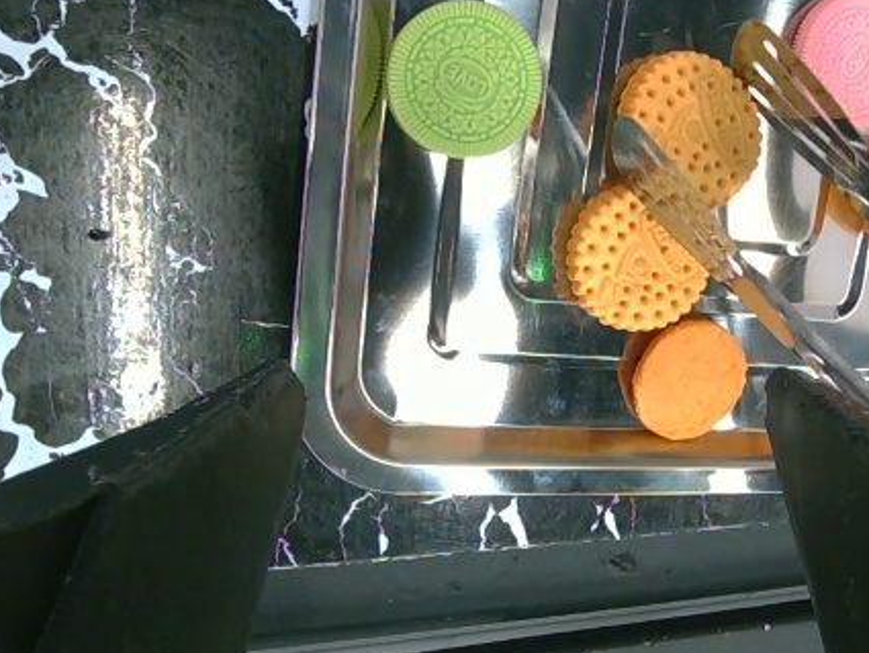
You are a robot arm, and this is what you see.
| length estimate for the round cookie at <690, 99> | 4.7 cm. |
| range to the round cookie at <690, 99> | 23.8 cm. |
